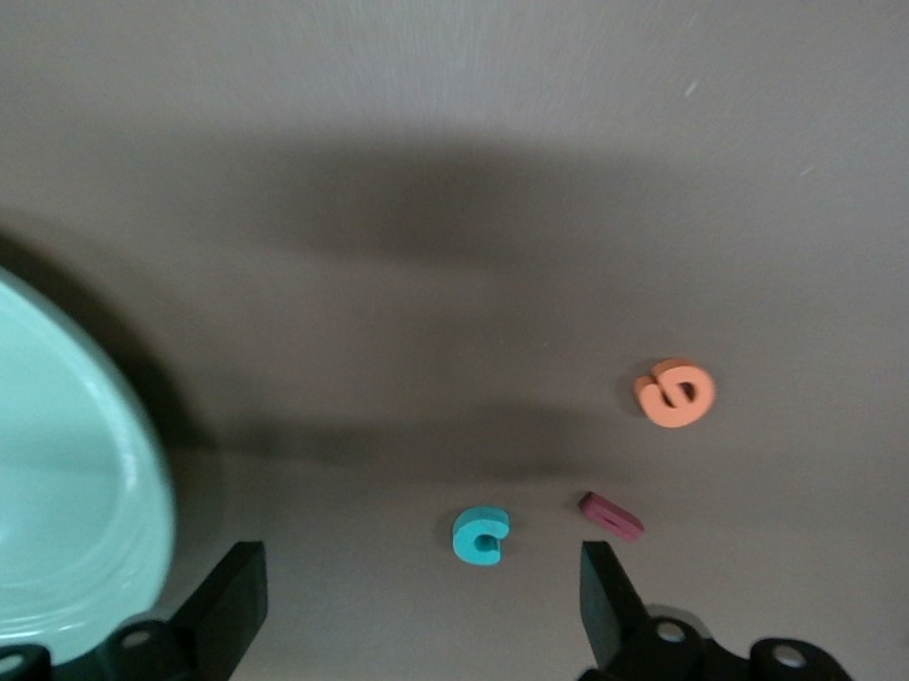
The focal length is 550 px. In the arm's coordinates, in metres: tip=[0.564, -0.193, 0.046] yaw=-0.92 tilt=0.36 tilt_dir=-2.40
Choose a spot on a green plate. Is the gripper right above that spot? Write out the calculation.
Green plate: pixel (87, 500)
Spot straight below the gripper: (426, 450)
Error right in the image: about -0.129 m
Error up in the image: about -0.012 m
Image right, in the arm's axes = (cos(yaw), sin(yaw)) = (cos(-0.92), sin(-0.92)) = (0.606, -0.796)
Image up, in the arm's axes = (-sin(yaw), cos(yaw)) = (0.796, 0.606)
Move = error right * image right + error up * image up = -0.129 * (0.606, -0.796) + (-0.012) * (0.796, 0.606) = (-0.088, 0.095) m
Target = tip + move = (0.564, -0.193) + (-0.088, 0.095) = (0.476, -0.098) m
Length of the move = sqrt((-0.088)^2 + 0.095^2) = 0.129 m
Lined up (within 0.02 m)? 0.129 >= 0.02, so no
